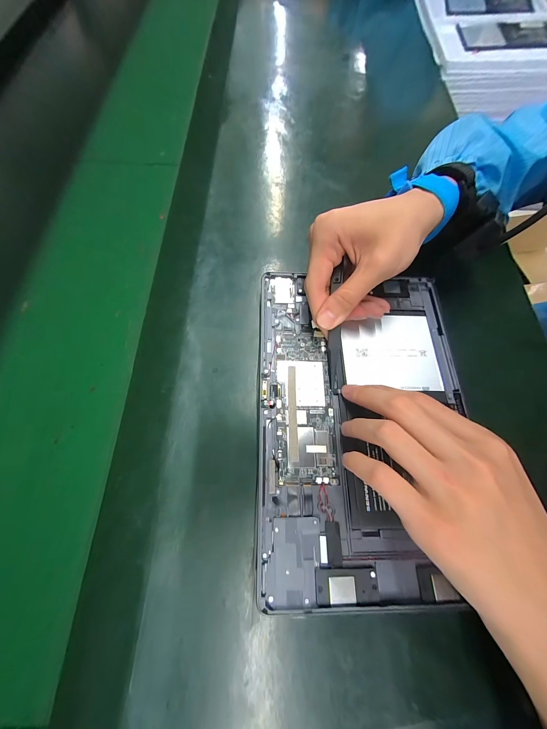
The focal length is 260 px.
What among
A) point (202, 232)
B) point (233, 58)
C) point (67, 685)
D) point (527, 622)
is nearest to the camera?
point (527, 622)

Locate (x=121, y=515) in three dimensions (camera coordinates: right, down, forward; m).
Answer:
(-0.108, 0.107, 0.182)

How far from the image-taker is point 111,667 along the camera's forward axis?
0.157 metres

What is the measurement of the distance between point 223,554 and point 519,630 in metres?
0.158

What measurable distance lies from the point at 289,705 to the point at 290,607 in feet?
0.186

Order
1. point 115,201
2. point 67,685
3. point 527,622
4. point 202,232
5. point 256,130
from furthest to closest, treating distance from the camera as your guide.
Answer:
1. point 256,130
2. point 115,201
3. point 202,232
4. point 67,685
5. point 527,622

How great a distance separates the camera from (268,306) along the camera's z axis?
235 mm

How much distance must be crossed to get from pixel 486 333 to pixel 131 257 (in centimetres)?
37.9

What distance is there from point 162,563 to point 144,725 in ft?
0.250

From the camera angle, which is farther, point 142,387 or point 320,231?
point 142,387

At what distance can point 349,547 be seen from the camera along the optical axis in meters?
0.171

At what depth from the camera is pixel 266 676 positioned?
157 millimetres

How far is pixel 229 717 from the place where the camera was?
0.149 metres

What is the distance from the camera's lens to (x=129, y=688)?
0.152 meters

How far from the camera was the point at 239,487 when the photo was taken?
19.0 cm

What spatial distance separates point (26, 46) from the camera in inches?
17.27

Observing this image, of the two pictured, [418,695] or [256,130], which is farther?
[256,130]

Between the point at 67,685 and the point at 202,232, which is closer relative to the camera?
the point at 67,685

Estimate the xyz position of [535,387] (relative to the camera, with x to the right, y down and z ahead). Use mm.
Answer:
(249, 22, 243)

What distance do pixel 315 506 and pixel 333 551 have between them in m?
0.029

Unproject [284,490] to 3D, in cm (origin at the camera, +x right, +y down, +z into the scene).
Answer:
(0.8, 8.9, 18.1)

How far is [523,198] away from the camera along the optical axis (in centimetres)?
27.9

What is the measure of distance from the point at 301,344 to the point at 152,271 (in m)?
0.169
